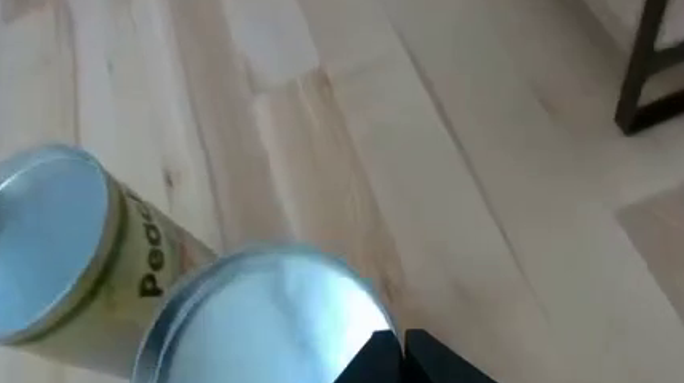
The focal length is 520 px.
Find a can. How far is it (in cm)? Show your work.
Pixel: (61, 257)
Opposite edges: (3, 343), (120, 181)
Apparent size = √((120 − 3)² + (343 − 181)²) = 200 px
Actual size ≈ 5.8 cm
Distance from the camera = focal length × actual size / apparent size = 520 × 5.8 / 200 = 15.1 cm
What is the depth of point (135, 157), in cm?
29.9
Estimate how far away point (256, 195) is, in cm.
26.3
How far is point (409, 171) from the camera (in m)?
0.243
